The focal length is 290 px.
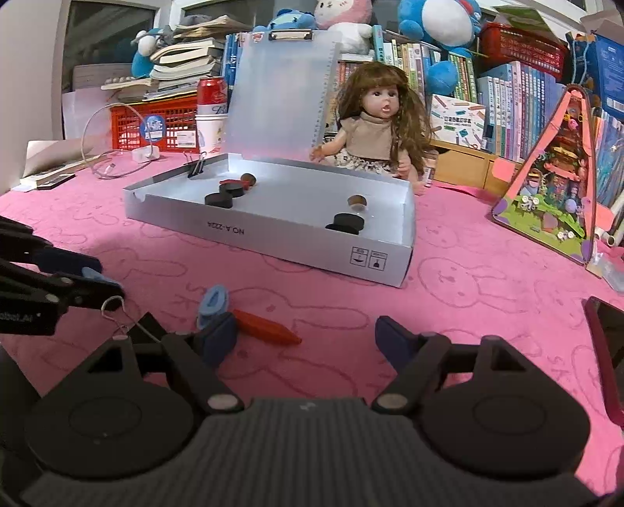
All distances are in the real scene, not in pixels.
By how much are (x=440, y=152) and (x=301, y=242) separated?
45.2 cm

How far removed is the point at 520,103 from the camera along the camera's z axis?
0.448m

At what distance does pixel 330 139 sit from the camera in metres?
0.536

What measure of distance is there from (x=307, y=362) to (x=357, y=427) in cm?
10.7

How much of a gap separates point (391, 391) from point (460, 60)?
2.291 ft

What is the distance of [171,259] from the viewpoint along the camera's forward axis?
22.6 cm

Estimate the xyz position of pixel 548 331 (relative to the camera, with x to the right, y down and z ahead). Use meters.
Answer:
(0.199, 0.069, 0.173)

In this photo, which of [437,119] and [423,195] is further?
[437,119]

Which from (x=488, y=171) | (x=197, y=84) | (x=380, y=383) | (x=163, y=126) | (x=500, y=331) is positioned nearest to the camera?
(x=380, y=383)

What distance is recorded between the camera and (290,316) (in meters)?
0.185

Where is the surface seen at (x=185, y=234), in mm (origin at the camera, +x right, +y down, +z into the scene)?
(-120, -14, 265)

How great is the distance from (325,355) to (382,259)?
0.287 feet

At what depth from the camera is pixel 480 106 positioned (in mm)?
471

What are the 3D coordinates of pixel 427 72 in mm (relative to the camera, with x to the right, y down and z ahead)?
(247, -367, 490)

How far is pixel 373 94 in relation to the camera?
447 mm

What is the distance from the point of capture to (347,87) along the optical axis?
18.25 inches

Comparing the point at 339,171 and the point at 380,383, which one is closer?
the point at 380,383

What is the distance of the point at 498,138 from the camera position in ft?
1.596

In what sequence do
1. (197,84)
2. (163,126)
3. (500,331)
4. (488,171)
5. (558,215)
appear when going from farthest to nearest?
(163,126), (197,84), (488,171), (558,215), (500,331)

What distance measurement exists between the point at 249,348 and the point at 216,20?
69.7 centimetres

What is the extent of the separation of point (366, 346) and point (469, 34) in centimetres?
73.0

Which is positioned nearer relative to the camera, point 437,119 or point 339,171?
point 339,171

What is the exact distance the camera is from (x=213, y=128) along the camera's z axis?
1.855 ft
